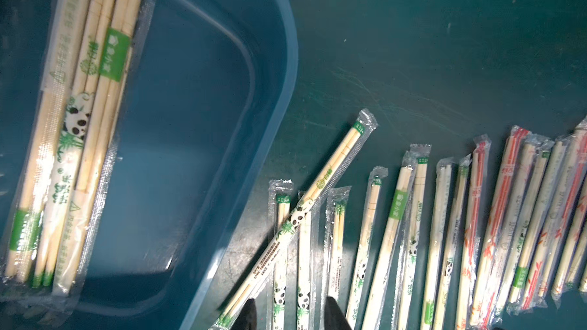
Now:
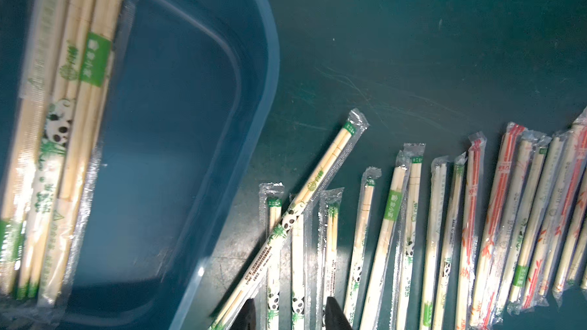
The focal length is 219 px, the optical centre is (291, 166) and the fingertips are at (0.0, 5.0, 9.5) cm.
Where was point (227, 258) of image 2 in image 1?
[235, 253]
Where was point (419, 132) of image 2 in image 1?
[426, 133]
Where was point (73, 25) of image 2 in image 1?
[94, 21]
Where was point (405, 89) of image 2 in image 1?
[413, 91]
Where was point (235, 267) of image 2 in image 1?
[243, 262]
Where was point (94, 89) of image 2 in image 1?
[112, 84]
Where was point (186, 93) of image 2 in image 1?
[201, 90]
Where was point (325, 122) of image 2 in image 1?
[334, 121]
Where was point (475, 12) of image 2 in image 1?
[483, 16]
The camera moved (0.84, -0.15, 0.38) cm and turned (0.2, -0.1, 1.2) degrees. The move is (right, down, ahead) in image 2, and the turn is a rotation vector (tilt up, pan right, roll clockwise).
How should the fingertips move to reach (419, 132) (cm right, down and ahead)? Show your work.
Same point in image 1: (426, 133)
Lens distortion: small
With the camera's turn undone = (426, 133) rotated by (-0.2, 0.1, -1.2) degrees = (426, 131)
Disparity in x = 426 − 419 = 7 px, too small to triangulate
Depth by eye ≈ 20.7 cm
Right of the camera ≈ 12.2 cm
Down from the camera ≈ -3.1 cm
From the fingertips = (right, down, depth) − fingertips = (12.2, -3.1, 20.7) − (0.0, 5.0, 9.5) = (12.2, -8.1, 11.2) cm
Is that point where the fingertips would close? no
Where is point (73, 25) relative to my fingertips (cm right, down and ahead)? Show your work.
Same point in image 1: (94, 21)
Lens distortion: small
With the camera's turn undone = (94, 21) rotated by (-0.2, 0.1, -1.2) degrees = (92, 26)
Disparity in x = 92 − 73 = 19 px
Pixels from centre = 92 − 291 = -199 px
Depth = (focal length × move right − pixels from centre × move ahead) / disparity = (219 × 0.84 − (-199) × 0.38) / 19 = (183.96 − (-75.62)) / 19 = 259.58 / 19 = 13.7 cm
Right of the camera ≈ -13.7 cm
Down from the camera ≈ -8.4 cm
From the fingertips = (right, down, depth) − fingertips = (-13.7, -8.4, 13.7) − (0.0, 5.0, 9.5) = (-13.7, -13.4, 4.2) cm
Is that point where the fingertips would close? no
